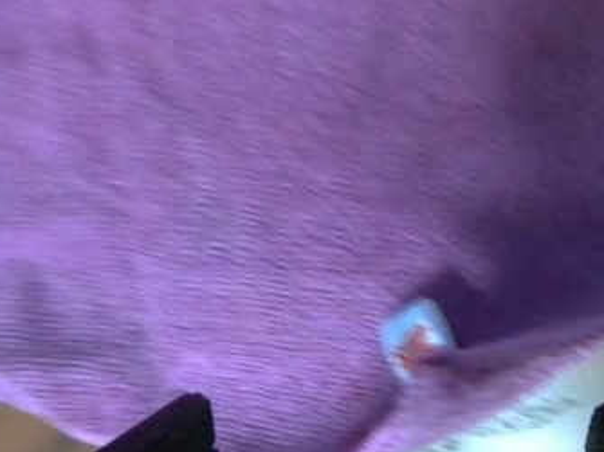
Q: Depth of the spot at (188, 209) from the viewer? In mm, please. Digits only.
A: 164
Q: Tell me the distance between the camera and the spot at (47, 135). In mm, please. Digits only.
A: 181
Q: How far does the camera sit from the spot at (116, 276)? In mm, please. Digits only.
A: 183
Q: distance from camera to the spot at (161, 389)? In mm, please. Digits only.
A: 181
